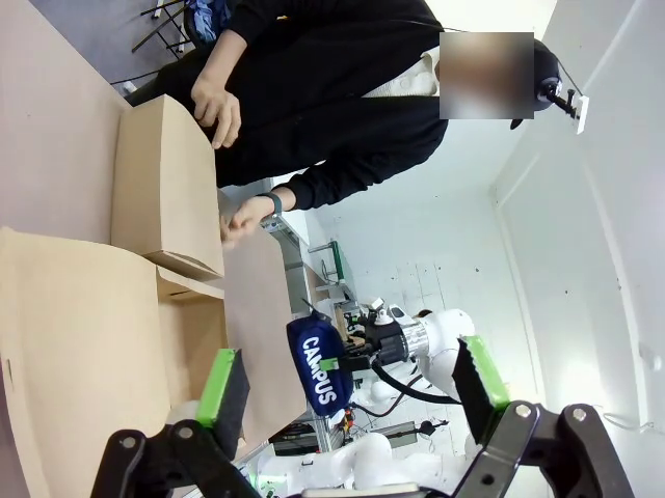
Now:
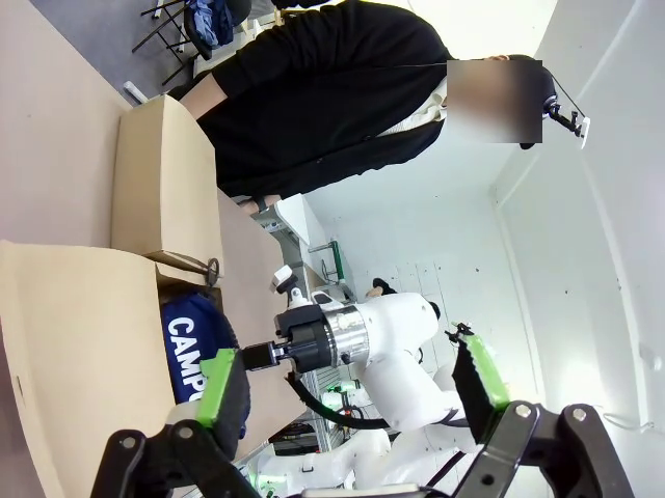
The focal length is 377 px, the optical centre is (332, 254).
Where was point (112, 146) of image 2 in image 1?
[112, 146]
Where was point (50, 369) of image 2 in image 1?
[49, 369]
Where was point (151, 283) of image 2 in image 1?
[150, 283]
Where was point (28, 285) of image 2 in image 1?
[27, 285]
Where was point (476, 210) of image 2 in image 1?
[476, 210]
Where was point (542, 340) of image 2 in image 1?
[542, 340]
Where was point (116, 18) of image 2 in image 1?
[116, 18]
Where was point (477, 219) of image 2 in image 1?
[477, 219]
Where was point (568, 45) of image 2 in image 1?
[568, 45]
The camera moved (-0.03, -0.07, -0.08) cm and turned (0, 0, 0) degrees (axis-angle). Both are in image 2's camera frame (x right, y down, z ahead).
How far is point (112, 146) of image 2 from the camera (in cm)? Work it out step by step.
Same point in image 1: (112, 146)
Lens distortion: too large to triangulate
Depth ≈ 46.4 cm
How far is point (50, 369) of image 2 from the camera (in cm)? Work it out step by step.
Same point in image 1: (49, 369)
Lens distortion: too large to triangulate
Depth ≈ 22.7 cm
